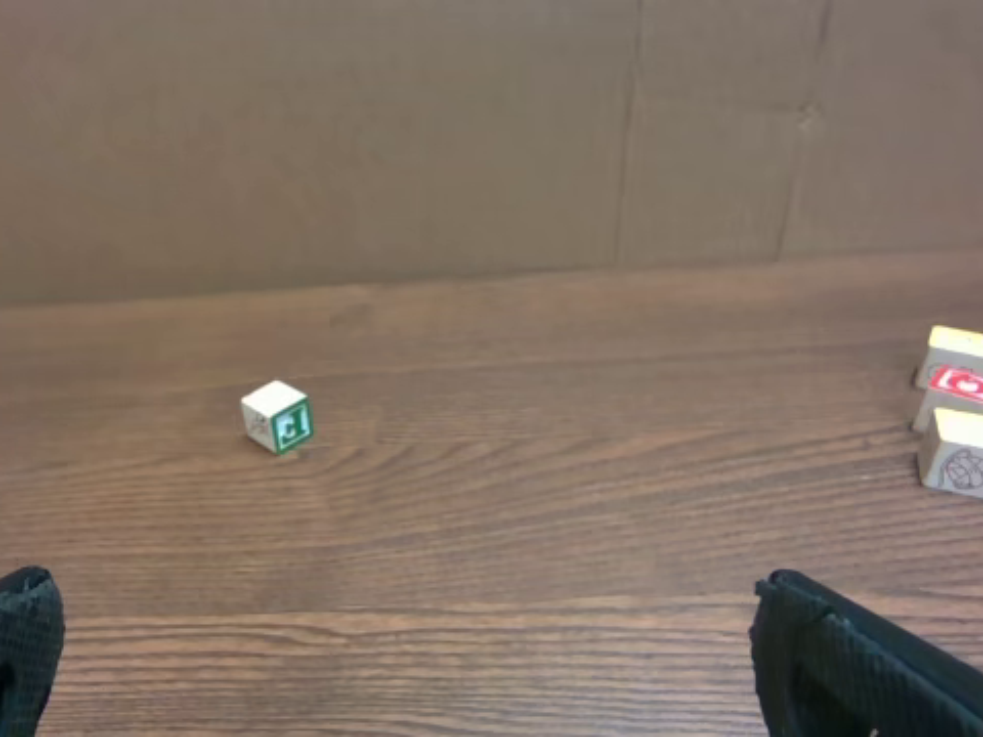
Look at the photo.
* **the hammer-marked block @ (971, 449) depth (centimetres):** 32
* **the hammer-marked block @ (971, 449) sideways correction (centimetres; count right as positive):** 27
